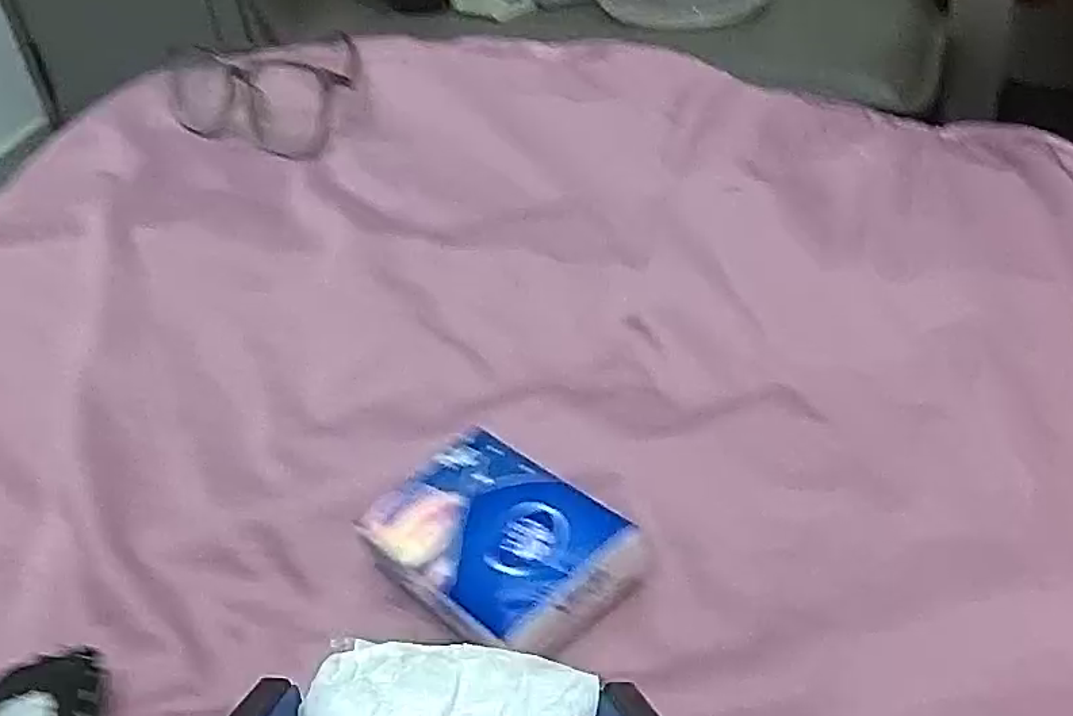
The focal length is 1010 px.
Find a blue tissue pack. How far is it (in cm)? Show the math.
Pixel: (489, 540)
Edge pixels: (441, 618), (558, 477)
Span in pixels = √((558 − 441)² + (618 − 477)²) = 183 px
True span ≈ 5.4 cm
Depth = focal length × true span / span in pixels = 1010 × 5.4 / 183 = 29.8 cm
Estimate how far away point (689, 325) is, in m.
0.358
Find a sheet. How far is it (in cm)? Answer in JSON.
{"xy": [1045, 462], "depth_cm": 27.8}
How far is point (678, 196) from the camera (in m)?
0.397
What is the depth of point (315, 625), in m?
0.306
